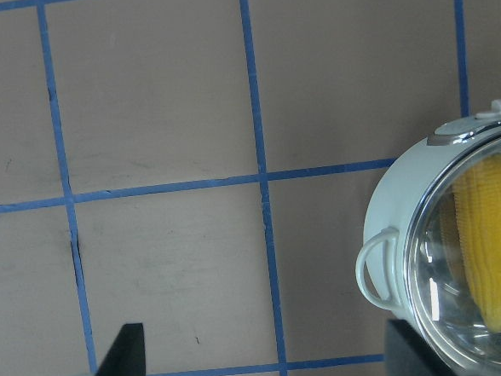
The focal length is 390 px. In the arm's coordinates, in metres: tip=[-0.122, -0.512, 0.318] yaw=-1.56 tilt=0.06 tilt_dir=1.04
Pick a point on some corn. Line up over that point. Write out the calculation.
Corn: pixel (477, 189)
Spot straight below the gripper: (255, 216)
Error right in the image ≈ 0.209 m
Error up in the image ≈ 0.040 m
Image right, in the arm's axes = (cos(yaw), sin(yaw)) = (cos(-1.56), sin(-1.56)) = (0.011, -1.000)
Image up, in the arm's axes = (-sin(yaw), cos(yaw)) = (1.000, 0.011)
Move = error right × image right + error up × image up = 0.209 × (0.011, -1.000) + 0.040 × (1.000, 0.011) = (0.042, -0.209) m
Goal = tip + move = (-0.122, -0.512) + (0.042, -0.209) = (-0.080, -0.721) m
Distance to move = √(0.042² + (-0.209)²) = 0.213 m
Lined up before the move (within 0.02 m)? 0.213 ≥ 0.02, so no
